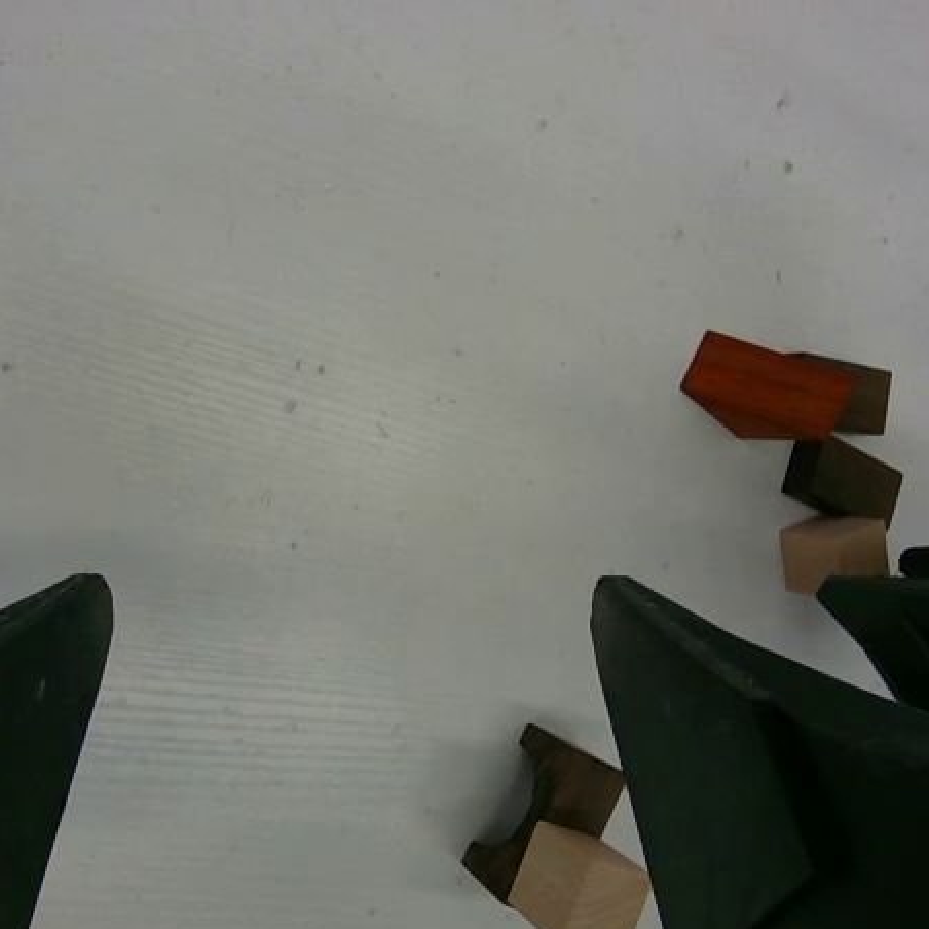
<question>Suppose someone exchanges the positions of the tan cube at pixel (x=819, y=545) and the tan block at pixel (x=576, y=888); where would the tan block at pixel (x=576, y=888) sit relative to the tan cube at pixel (x=819, y=545) in the photo, right or left?</question>
<answer>right</answer>
<question>If you spun the picture half a turn, which of the tan cube at pixel (x=819, y=545) or the tan block at pixel (x=576, y=888) would sit higher in the frame?</question>
<answer>the tan block</answer>
<question>If this photo were rotated 90 degrees counterclockwise, would the dark block at pixel (x=833, y=477) end up nearer the top or bottom?</question>
<answer>top</answer>
<question>To tow the red block at pixel (x=765, y=391) toward the nearer side edge of the picture, do you pull it left?</question>
<answer>no</answer>
<question>If every pixel's x is replaced by image width minus x, does the dark block at pixel (x=833, y=477) then sit to the left or right of the tan block at pixel (x=576, y=888)?</question>
<answer>left</answer>
